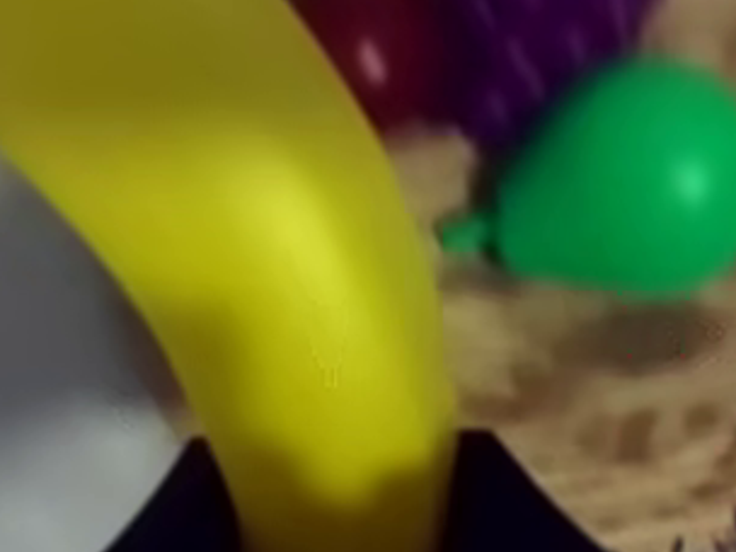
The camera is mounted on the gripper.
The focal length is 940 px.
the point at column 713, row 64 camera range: 304 mm
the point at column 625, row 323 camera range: 319 mm
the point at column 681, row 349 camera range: 322 mm
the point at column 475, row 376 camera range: 314 mm
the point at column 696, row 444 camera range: 324 mm
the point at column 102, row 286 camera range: 294 mm
